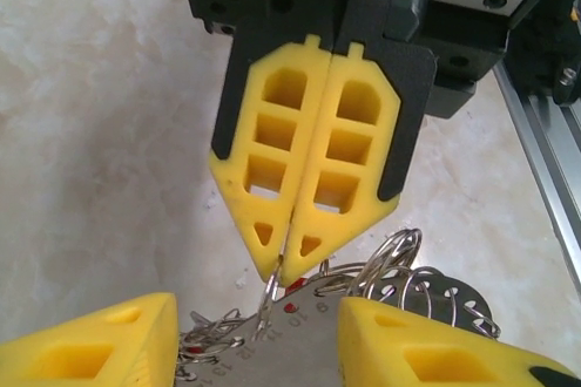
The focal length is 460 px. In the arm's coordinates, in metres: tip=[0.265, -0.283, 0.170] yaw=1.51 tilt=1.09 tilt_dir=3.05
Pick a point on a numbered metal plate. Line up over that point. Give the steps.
Numbered metal plate: pixel (275, 359)
Where the gripper would land: (246, 373)
Offset right in the image ≈ 0.009 m
Offset up in the image ≈ 0.004 m
Image right, in the arm's axes = (cos(yaw), sin(yaw)) = (cos(1.51), sin(1.51)) = (0.061, 0.998)
Image up, in the arm's axes = (-sin(yaw), cos(yaw)) = (-0.998, 0.061)
Move = offset right × image right + offset up × image up = 0.009 × (0.061, 0.998) + 0.004 × (-0.998, 0.061) = (-0.003, 0.009) m
New position = tip + move = (0.265, -0.283) + (-0.003, 0.009) = (0.262, -0.274) m
Length of the move = √((-0.003)² + 0.009²) = 0.009 m
Already lined up (within 0.02 m)? 0.009 < 0.02, so yes
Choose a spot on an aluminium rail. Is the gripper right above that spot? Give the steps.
Aluminium rail: pixel (574, 183)
Where the gripper would land: (246, 373)
Offset right in the image ≈ 0.222 m
Offset up in the image ≈ 0.138 m
Image right, in the arm's axes = (cos(yaw), sin(yaw)) = (cos(1.51), sin(1.51)) = (0.061, 0.998)
Image up, in the arm's axes = (-sin(yaw), cos(yaw)) = (-0.998, 0.061)
Move = offset right × image right + offset up × image up = 0.222 × (0.061, 0.998) + 0.138 × (-0.998, 0.061) = (-0.124, 0.230) m
New position = tip + move = (0.265, -0.283) + (-0.124, 0.230) = (0.141, -0.053) m
Length of the move = √((-0.124)² + 0.230²) = 0.261 m
Lined up (within 0.02 m)? 0.261 ≥ 0.02, so no
